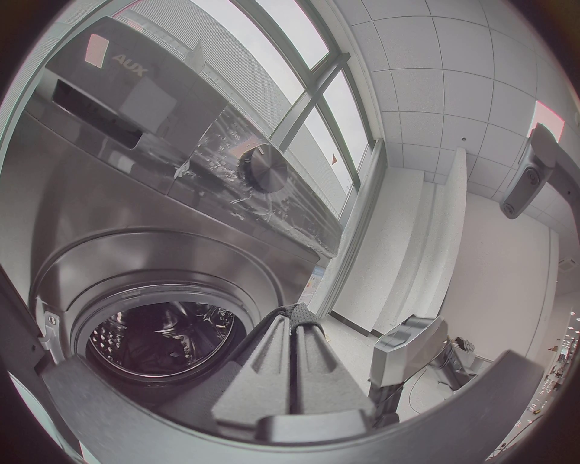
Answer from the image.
Q: What's the 3D distance the spot at x=358, y=113 to the spot at x=163, y=238?
A: 2.43m
Q: From this vantage point, how far off is the spot at x=355, y=316?
A: 2.01m
Q: Can you tell how far the spot at x=422, y=173 is from the camera?
A: 2.03m
Q: How far back from the lens is the spot at x=374, y=252?
A: 2.14m
